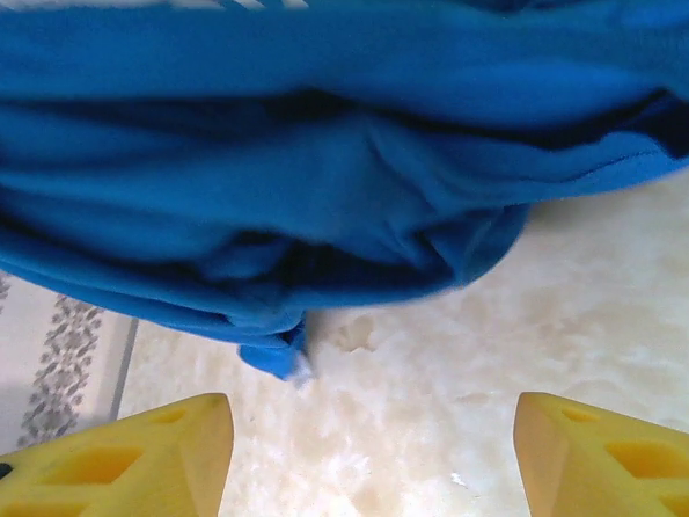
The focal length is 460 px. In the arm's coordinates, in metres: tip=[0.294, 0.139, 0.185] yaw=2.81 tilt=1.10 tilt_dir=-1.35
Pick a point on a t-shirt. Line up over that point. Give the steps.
T-shirt: at (347, 158)
Spot straight below the gripper: (646, 426)
Error right in the image ≈ -0.025 m
Error up in the image ≈ 0.082 m
Image right, in the arm's axes = (cos(yaw), sin(yaw)) = (cos(2.81), sin(2.81)) = (-0.946, 0.326)
Image up, in the arm's axes = (-sin(yaw), cos(yaw)) = (-0.326, -0.946)
Move = error right × image right + error up × image up = -0.025 × (-0.946, 0.326) + 0.082 × (-0.326, -0.946) = (-0.003, -0.086) m
New position = tip + move = (0.294, 0.139) + (-0.003, -0.086) = (0.291, 0.053) m
Length of the move = √((-0.003)² + (-0.086)²) = 0.086 m
Lined up to begin with (within 0.02 m)? 0.086 ≥ 0.02, so no
